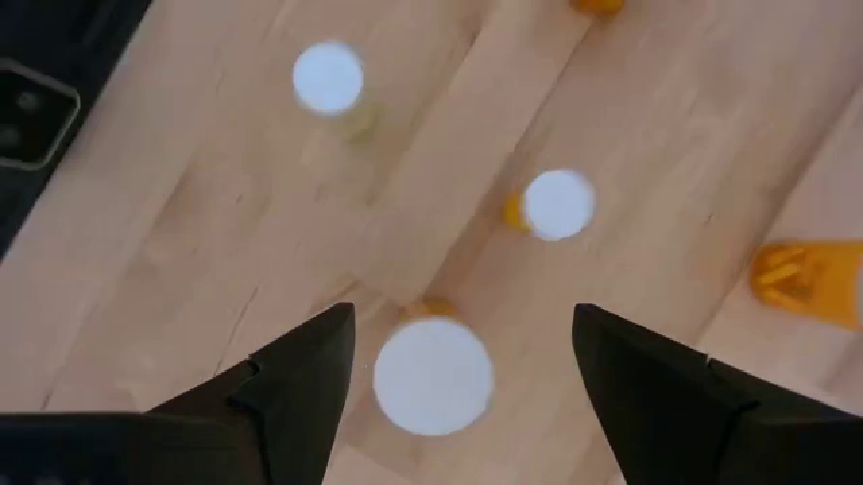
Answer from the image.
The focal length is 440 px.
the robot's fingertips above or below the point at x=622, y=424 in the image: above
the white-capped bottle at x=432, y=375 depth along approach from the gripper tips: 37 mm
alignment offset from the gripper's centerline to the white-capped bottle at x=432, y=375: left 10 mm and down 44 mm
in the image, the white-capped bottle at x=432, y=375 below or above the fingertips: below
